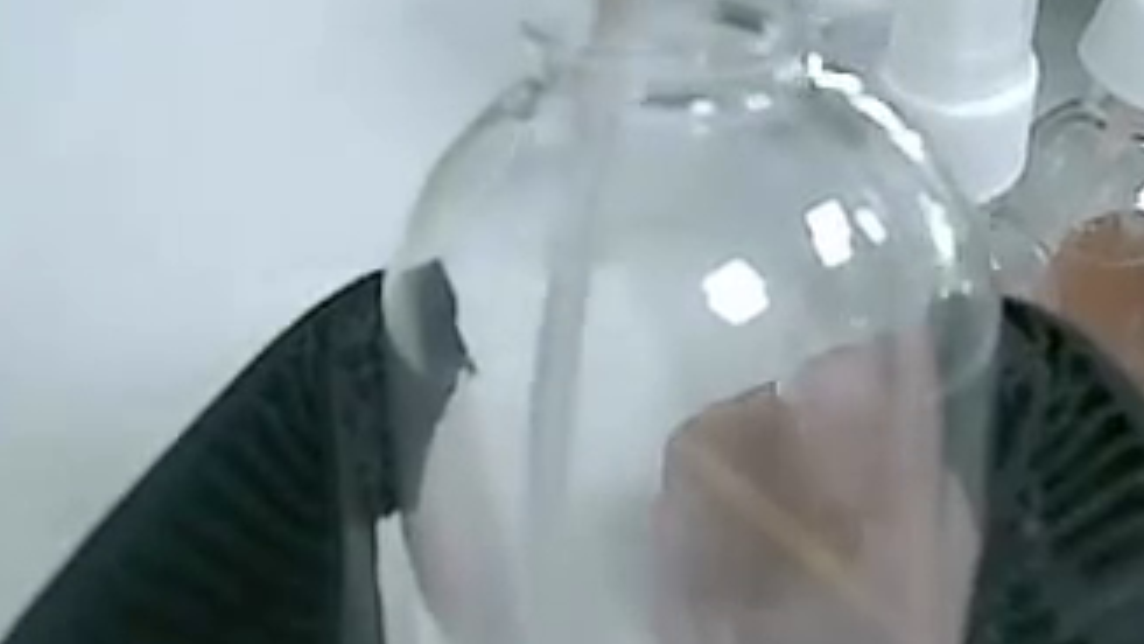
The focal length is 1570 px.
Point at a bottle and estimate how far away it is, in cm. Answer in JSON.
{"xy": [694, 554], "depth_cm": 10.9}
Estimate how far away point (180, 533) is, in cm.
9.6
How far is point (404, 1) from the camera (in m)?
0.511
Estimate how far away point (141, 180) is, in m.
0.405
